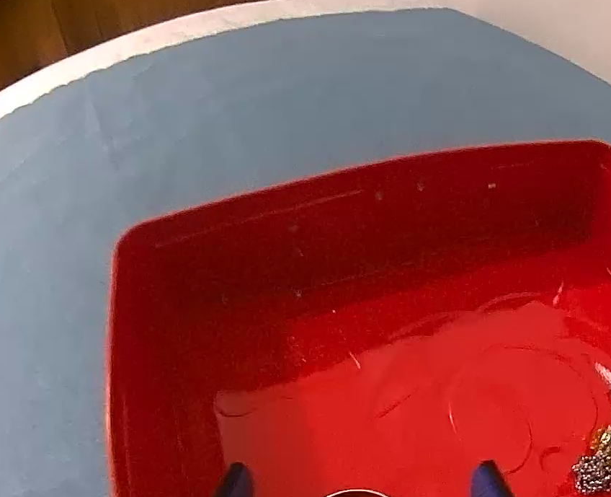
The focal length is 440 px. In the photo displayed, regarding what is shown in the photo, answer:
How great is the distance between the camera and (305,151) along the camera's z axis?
0.332 metres

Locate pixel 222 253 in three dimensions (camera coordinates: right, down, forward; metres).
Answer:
(-0.037, 0.001, 0.195)

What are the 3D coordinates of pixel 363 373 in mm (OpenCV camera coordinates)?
(26, 55, 189)

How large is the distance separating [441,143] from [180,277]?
0.763 ft

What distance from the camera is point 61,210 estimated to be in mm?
324

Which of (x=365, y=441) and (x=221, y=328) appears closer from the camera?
(x=365, y=441)

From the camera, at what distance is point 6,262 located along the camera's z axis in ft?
0.946

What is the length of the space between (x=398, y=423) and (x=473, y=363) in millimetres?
47

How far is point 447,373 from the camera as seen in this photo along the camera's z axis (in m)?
0.184

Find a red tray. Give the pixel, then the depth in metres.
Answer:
[362, 297], 0.220 metres

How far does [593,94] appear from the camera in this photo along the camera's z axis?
0.440 metres

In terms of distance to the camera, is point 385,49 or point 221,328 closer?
point 221,328

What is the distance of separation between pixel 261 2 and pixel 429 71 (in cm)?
61.1

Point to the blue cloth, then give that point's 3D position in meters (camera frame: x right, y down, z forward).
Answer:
(2,297), at (-0.216, 0.020, 0.260)

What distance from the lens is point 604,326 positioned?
192mm

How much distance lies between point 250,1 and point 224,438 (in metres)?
2.504

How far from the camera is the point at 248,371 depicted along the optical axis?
0.643 feet

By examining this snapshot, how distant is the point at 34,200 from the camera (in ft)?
1.144
